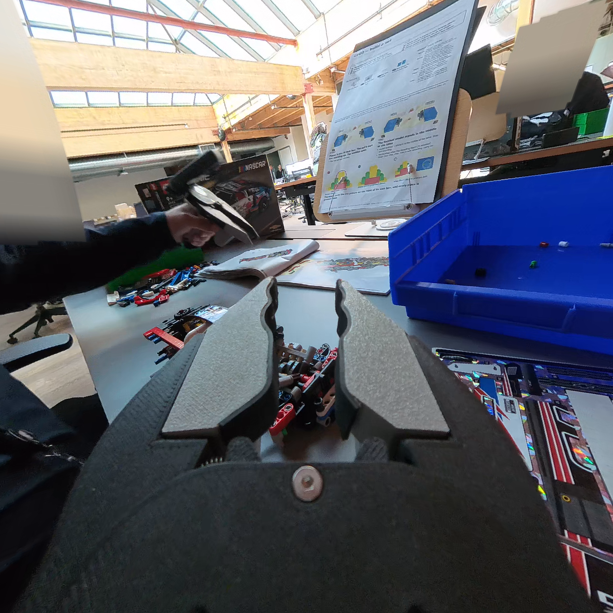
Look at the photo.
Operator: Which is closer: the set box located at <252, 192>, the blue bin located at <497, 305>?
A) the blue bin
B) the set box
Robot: A
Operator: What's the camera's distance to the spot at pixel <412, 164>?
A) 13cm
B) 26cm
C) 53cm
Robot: C
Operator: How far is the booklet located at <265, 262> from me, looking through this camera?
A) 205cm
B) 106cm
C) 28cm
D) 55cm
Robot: D
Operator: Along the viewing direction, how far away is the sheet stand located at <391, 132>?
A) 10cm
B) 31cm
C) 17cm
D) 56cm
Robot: D
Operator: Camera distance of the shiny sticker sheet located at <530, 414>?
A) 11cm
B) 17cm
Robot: B
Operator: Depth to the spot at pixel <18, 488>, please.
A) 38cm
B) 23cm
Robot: B
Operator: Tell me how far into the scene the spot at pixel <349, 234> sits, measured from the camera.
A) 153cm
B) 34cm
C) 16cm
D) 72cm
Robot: D
